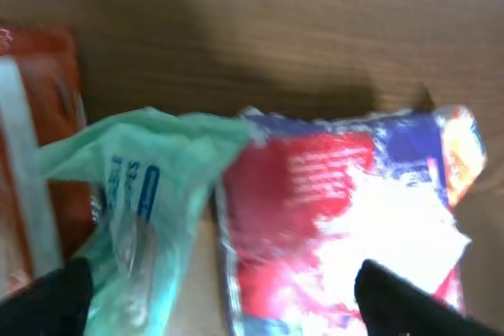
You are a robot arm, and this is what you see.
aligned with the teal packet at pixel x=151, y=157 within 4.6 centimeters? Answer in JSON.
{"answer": true}

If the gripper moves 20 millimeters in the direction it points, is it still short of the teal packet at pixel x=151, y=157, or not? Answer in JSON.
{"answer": true}

